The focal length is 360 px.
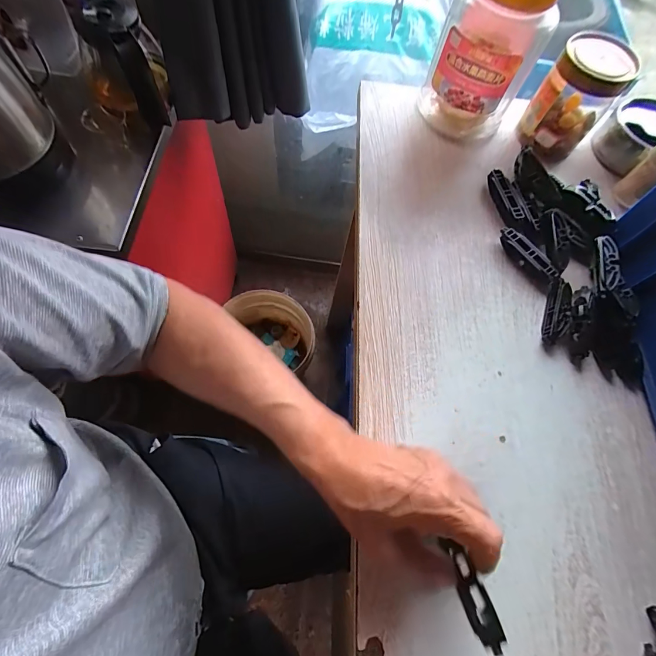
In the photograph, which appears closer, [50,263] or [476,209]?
[50,263]

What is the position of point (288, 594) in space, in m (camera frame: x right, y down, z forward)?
(-0.099, 0.679, 0.892)

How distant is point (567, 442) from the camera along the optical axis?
0.343 metres

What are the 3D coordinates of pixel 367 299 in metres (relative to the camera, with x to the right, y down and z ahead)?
(0.042, -0.030, 0.393)

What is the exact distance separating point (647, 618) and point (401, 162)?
0.519 metres

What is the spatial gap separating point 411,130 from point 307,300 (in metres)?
0.780

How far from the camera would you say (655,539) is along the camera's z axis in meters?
0.317

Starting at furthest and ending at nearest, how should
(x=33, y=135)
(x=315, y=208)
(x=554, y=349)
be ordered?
(x=315, y=208) > (x=33, y=135) > (x=554, y=349)

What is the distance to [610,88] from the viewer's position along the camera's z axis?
43.3 cm

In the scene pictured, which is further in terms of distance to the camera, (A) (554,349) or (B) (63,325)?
(A) (554,349)

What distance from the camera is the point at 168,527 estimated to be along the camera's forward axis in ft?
1.108

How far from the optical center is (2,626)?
0.590ft

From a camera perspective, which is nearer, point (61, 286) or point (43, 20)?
point (61, 286)

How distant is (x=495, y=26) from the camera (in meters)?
0.442

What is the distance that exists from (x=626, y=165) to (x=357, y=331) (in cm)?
44.0

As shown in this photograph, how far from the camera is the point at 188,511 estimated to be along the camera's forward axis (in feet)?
1.293

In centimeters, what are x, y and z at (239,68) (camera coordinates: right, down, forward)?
(-13.7, -40.0, 56.9)

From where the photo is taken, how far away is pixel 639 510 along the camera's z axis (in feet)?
1.066

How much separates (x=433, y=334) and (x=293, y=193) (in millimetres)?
916

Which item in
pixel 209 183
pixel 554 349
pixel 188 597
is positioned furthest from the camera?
pixel 209 183

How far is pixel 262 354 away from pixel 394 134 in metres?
0.365

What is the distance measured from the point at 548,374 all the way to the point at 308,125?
85.4 cm

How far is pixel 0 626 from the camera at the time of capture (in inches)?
7.03
